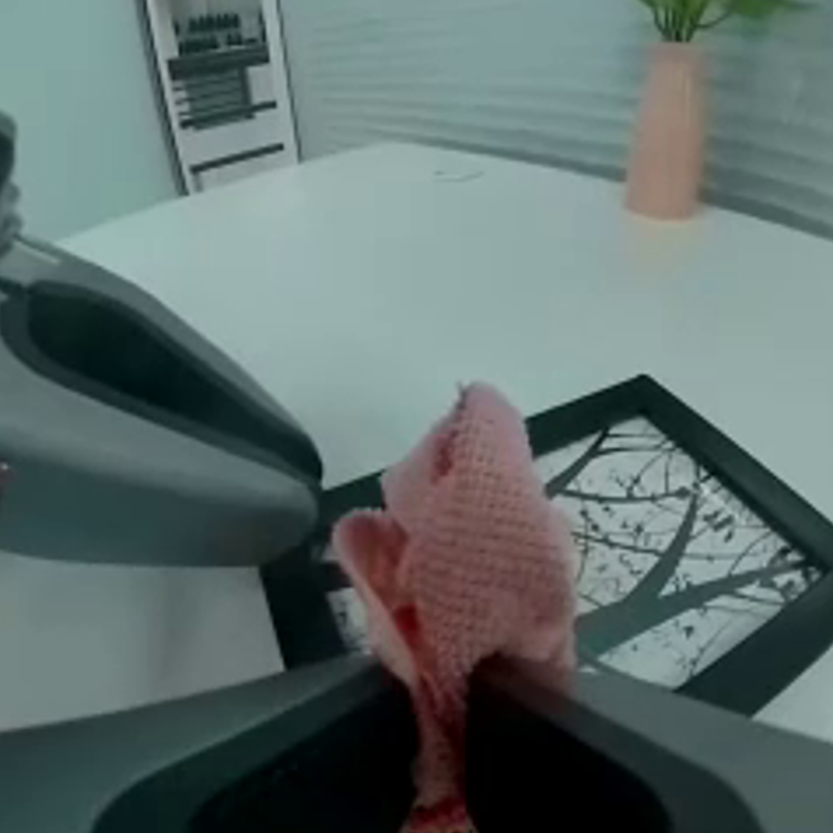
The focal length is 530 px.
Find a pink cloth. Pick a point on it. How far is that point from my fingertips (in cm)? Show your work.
Where the fingertips would meet: pixel (408, 644), depth ≈ 10.7 cm
Pink cloth: pixel (470, 544), depth ≈ 10.0 cm
Ahead = object depth − fingertip depth = 10.0 − 10.7 = -0.7 cm
Right of the fingertips ≈ 1.3 cm
Down from the fingertips ≈ -2.4 cm
Straight-line distance = √(ahead² + right² + down²) = √((-0.7)² + 1.3² + (-2.4)²) = 2.8 cm
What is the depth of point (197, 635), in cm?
13.7
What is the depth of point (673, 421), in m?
0.176
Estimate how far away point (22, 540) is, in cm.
8.8
